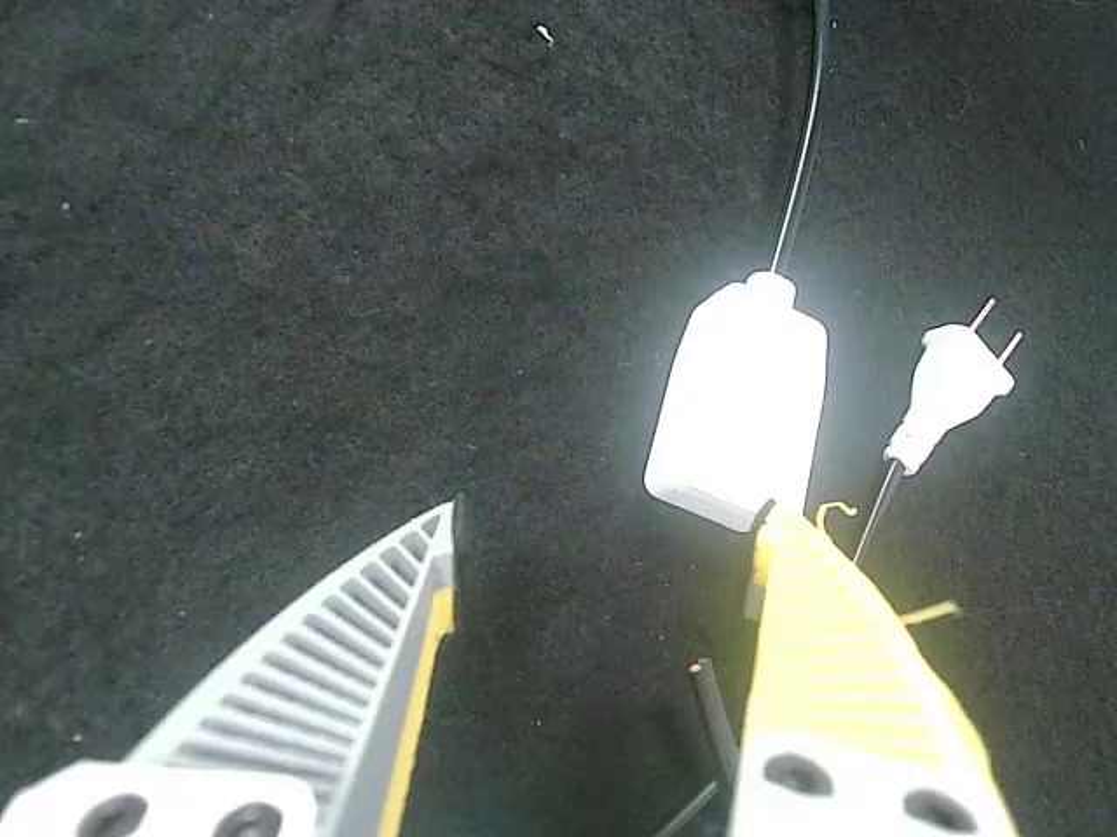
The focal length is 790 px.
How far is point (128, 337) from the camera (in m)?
0.148
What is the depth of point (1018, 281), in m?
0.233
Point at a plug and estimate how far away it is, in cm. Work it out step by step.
Location: (960, 375)
Endpoints: (922, 357), (972, 417)
Size in the image = sqrt((972 - 922)^2 + (417 - 357)^2) = 78 px
Physical size ≈ 2.0 cm
Distance from the camera = focal length * physical size / size in the image = 790 * 2.0 / 78 = 20.3 cm
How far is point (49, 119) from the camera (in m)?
0.154
